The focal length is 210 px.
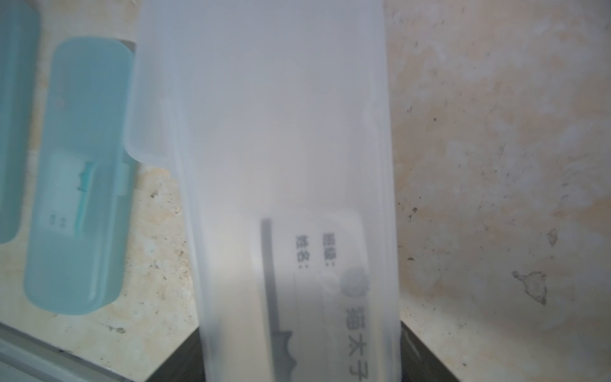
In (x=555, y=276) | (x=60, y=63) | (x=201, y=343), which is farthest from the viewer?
(x=60, y=63)

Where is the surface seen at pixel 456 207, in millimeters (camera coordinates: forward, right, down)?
(166, 120, 5)

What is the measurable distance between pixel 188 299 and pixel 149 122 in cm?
14.6

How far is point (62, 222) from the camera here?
0.177 metres

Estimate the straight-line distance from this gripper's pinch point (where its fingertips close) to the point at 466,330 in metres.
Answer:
0.149

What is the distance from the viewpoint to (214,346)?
67mm

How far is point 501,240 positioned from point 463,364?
9.3cm

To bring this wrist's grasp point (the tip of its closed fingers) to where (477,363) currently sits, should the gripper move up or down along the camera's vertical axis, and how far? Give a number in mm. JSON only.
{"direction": "down", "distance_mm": 65}

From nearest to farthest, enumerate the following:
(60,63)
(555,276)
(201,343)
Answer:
(201,343) < (555,276) < (60,63)

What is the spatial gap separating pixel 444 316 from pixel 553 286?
3.22 inches

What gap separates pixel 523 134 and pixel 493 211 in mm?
59

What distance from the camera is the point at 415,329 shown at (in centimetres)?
16.7

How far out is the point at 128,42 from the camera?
19.2 centimetres

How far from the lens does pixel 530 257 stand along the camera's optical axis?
161 mm

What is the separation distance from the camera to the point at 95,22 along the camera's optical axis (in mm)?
195

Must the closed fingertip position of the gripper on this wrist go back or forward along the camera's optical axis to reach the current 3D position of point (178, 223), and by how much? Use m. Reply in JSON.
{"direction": "forward", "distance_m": 0.088}

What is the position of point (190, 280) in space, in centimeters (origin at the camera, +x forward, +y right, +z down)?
(18.2, -9.5, 6.3)

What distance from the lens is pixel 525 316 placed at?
0.161 metres

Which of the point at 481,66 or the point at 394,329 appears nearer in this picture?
the point at 394,329

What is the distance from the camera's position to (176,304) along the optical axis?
0.182 m

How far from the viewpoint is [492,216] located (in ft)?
0.537

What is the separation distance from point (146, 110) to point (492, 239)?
11.79 inches

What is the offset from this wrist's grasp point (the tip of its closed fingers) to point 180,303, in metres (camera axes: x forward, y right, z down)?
(0.087, -0.104, 0.031)

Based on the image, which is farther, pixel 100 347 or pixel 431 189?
pixel 100 347

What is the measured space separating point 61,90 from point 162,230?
14.0cm

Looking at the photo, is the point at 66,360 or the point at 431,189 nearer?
the point at 431,189

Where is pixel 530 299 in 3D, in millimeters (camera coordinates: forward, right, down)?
(161, 173, 69)
